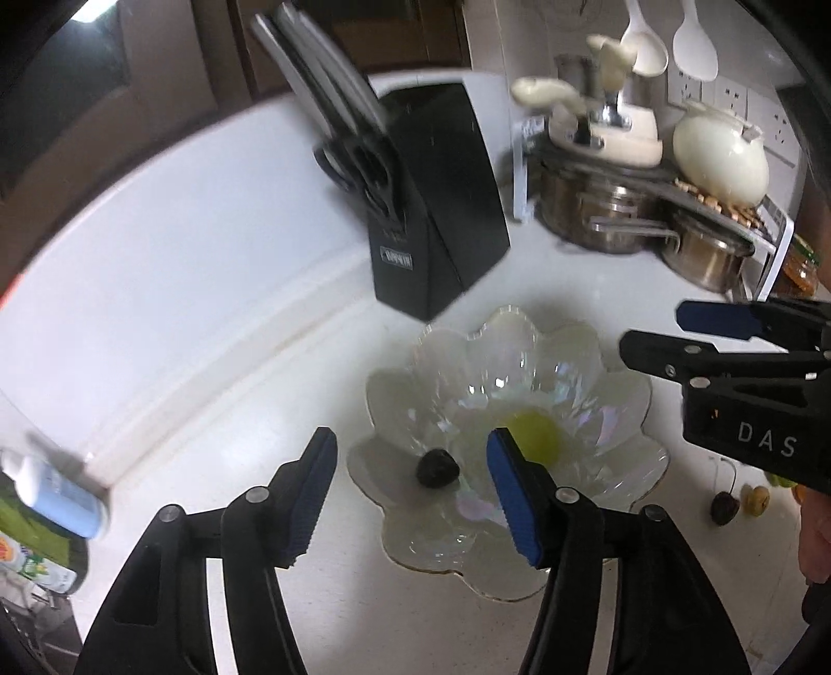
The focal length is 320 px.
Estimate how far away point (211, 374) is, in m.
0.30
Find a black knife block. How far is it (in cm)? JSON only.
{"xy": [441, 208], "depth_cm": 26.0}
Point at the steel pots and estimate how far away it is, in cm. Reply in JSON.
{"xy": [612, 217], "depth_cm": 33.1}
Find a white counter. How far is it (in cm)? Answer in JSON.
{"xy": [225, 441], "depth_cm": 27.1}
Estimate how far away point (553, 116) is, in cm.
32.6
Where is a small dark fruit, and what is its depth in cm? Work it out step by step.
Pixel: (436, 468)
Endpoints: (418, 482), (453, 458)
Size in the image = √((453 - 418)² + (482 - 458)²) = 42 px
True size ≈ 2.8 cm
Distance from the camera = focal length × true size / size in the image = 320 × 2.8 / 42 = 21.3 cm
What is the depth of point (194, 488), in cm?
23.7
